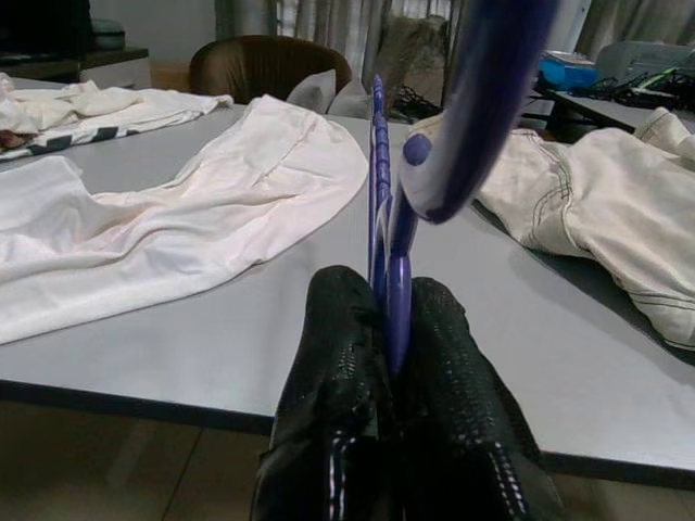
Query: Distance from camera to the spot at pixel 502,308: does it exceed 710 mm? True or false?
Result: false
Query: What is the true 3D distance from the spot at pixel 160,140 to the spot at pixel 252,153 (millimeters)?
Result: 148 mm
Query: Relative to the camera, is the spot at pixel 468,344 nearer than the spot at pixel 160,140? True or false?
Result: true
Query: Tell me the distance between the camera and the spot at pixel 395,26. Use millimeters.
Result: 1400 mm
